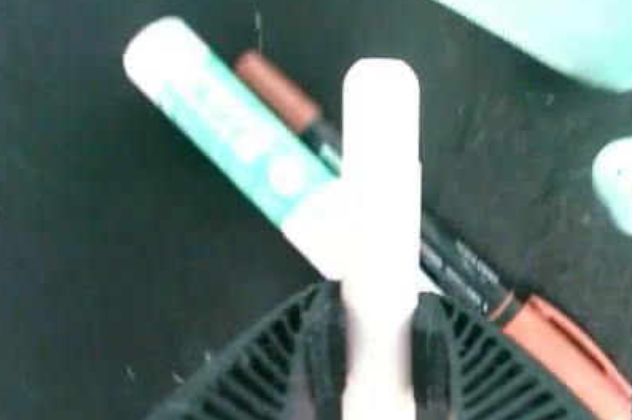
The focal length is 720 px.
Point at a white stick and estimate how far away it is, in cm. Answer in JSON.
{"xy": [379, 88], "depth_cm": 12.5}
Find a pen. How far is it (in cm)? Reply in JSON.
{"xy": [532, 322], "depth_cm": 20.3}
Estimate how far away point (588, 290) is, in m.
0.216
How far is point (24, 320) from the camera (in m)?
0.208
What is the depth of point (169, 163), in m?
0.218
